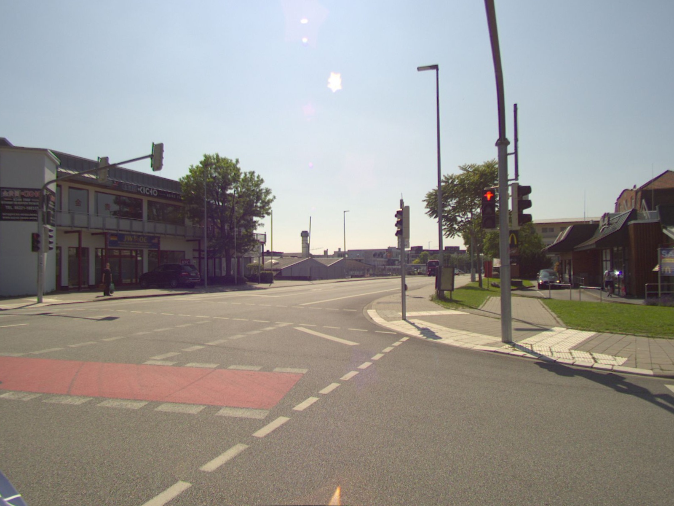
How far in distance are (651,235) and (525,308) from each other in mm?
17032

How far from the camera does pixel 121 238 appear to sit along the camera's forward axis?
2917 centimetres

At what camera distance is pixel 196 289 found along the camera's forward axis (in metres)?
30.8

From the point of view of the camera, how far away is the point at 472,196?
2832 centimetres

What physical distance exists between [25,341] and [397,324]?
8269mm

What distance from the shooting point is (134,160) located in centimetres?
1580

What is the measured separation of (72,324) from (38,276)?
15.2m

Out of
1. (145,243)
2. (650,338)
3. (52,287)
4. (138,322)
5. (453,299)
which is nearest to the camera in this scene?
(650,338)

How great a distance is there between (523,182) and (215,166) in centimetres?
2945

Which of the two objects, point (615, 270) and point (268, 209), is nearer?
point (615, 270)

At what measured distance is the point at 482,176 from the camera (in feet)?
95.1

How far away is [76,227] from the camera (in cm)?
2578

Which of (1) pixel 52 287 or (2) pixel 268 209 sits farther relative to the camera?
(2) pixel 268 209

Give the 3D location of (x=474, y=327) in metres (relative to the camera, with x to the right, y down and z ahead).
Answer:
(3.22, 1.71, 10.07)

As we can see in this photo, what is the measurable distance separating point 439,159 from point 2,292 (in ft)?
74.5

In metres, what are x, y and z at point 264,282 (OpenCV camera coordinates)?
(-6.94, 2.70, 39.67)

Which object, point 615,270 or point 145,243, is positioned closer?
point 615,270

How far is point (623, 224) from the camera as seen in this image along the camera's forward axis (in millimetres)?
27318

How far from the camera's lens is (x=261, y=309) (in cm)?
1425

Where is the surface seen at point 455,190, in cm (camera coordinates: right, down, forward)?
(791, -405, 2873)

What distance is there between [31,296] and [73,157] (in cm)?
1066

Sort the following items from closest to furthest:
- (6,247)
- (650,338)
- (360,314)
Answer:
1. (650,338)
2. (360,314)
3. (6,247)

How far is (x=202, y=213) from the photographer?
33896 millimetres
